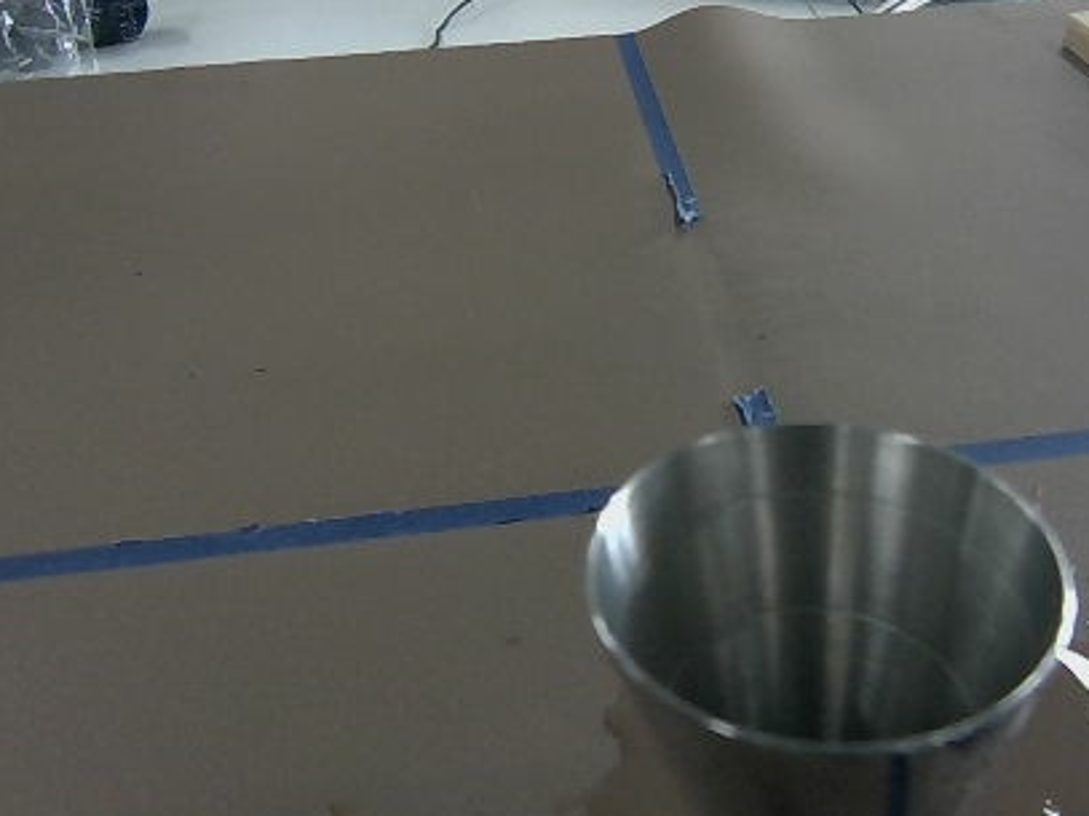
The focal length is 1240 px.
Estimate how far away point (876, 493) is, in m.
0.141
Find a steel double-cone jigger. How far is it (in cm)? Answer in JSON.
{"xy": [833, 611], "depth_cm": 14.5}
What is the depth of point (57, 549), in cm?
31.1
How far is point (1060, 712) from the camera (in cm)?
25.3
